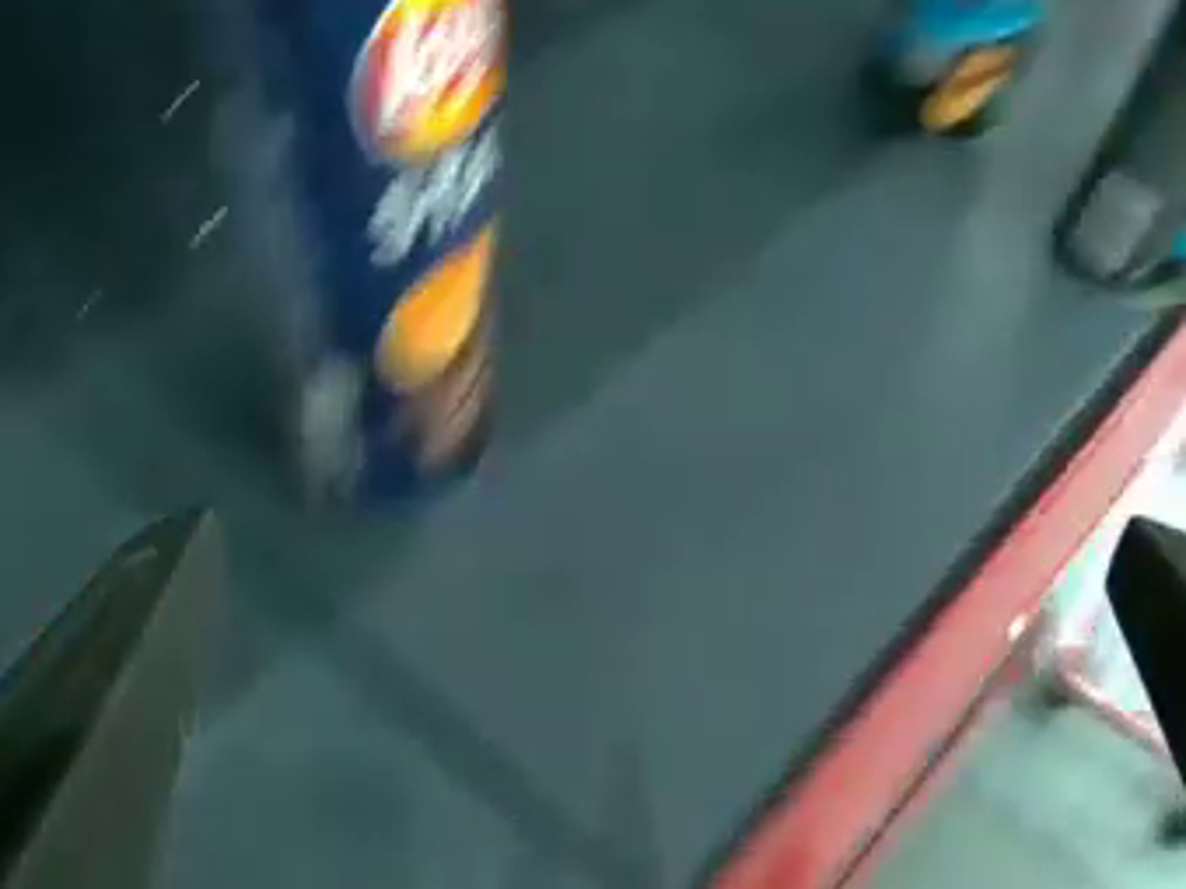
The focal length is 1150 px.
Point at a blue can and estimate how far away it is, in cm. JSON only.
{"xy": [376, 22], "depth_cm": 23.0}
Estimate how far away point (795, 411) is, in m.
0.408
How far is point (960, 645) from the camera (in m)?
0.371
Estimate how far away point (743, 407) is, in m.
0.408
